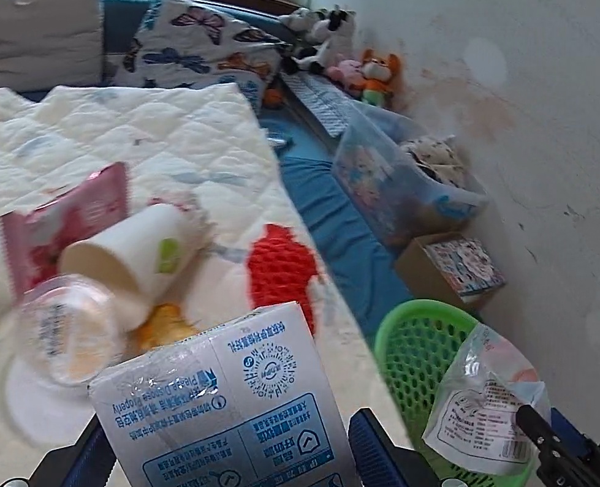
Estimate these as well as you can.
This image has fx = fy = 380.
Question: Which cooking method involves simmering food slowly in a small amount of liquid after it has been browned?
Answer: Braising

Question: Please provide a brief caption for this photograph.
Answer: Gripper holding a printed box above a bed

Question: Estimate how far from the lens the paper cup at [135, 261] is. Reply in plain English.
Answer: It's about 20.2 cm away.

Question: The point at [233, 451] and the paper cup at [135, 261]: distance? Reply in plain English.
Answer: That's roughly 14.4 cm.

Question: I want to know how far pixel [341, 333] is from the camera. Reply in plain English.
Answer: It's 31.4 cm away.

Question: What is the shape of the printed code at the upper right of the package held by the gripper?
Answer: The printed code is circular.

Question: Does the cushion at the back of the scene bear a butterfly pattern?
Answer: Yes, the cushion is decorated with butterflies.

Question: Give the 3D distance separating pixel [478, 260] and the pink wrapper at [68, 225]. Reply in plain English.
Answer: I get 102.7 cm.

